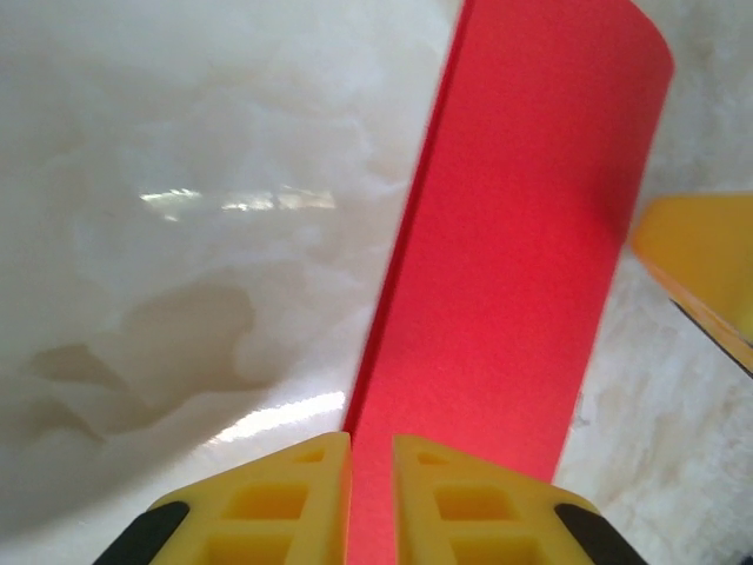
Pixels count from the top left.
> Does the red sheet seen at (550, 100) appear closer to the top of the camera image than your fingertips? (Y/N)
Y.
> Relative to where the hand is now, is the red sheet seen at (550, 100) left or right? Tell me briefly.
Right.
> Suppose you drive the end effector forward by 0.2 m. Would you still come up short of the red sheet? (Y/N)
N
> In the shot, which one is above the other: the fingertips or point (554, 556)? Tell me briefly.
The fingertips appear above point (554, 556) in the shot.
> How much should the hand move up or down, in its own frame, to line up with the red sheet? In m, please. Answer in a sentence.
I'd say 0.062 m up.
